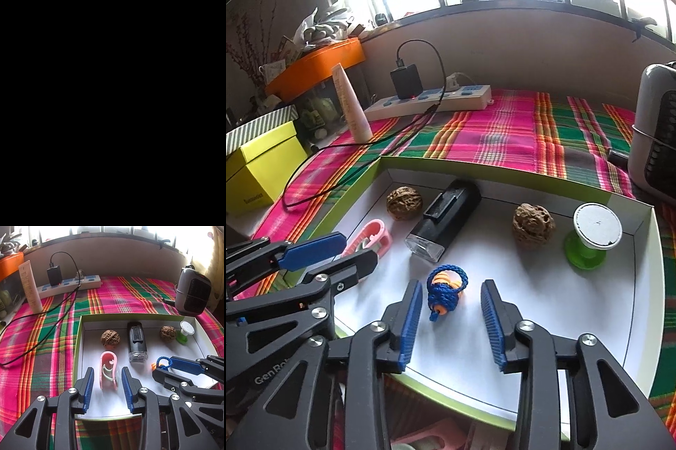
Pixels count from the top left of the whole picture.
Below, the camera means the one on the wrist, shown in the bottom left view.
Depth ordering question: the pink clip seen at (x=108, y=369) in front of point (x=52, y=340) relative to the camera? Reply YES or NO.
YES.
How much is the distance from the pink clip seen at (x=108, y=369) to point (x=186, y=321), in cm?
19.4
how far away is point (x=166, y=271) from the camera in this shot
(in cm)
46.2
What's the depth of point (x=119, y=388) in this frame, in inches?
4.9
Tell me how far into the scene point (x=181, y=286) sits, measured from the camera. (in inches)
8.1
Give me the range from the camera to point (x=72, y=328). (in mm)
193
